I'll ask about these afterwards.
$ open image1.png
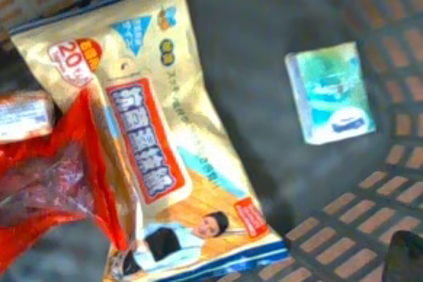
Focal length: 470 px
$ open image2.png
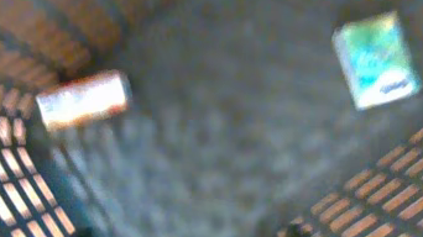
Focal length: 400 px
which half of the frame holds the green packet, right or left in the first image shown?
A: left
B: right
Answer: B
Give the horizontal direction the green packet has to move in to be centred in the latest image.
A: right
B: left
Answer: B
